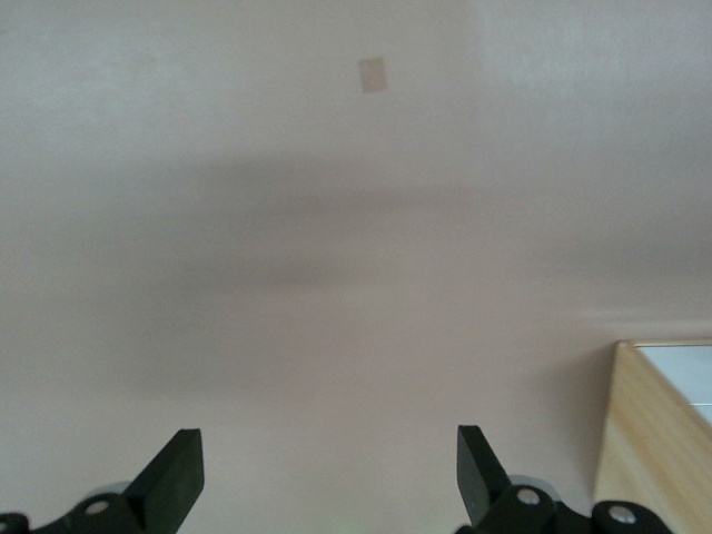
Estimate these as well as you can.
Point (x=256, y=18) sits 15.6 inches from the camera.
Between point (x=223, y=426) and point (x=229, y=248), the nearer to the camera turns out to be point (x=229, y=248).
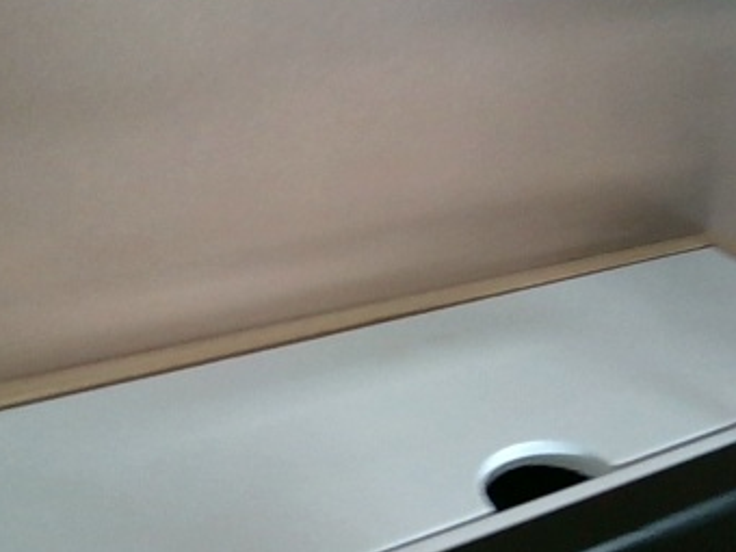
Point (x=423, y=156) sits 11.6 inches from the camera.
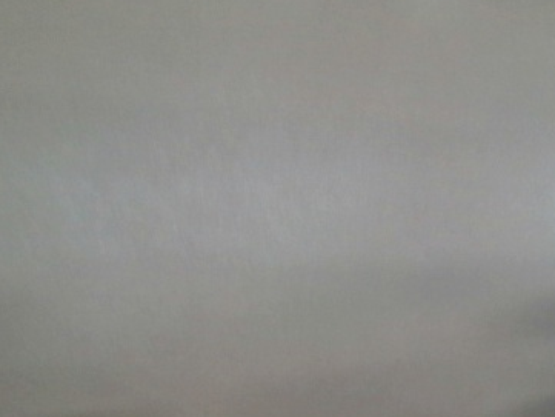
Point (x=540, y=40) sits 18.3 inches from the camera.
